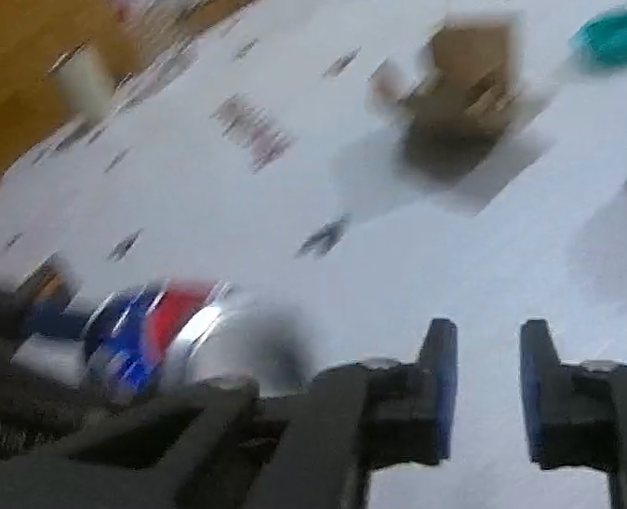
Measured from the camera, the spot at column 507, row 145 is 35.1 cm away.
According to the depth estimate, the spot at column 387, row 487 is 22.0 cm from the camera.
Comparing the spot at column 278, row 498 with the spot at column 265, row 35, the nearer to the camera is the spot at column 278, row 498.
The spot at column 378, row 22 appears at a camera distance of 66.7 cm.
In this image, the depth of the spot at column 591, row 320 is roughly 22.6 cm.
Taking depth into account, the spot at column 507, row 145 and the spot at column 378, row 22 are 36.3 cm apart.
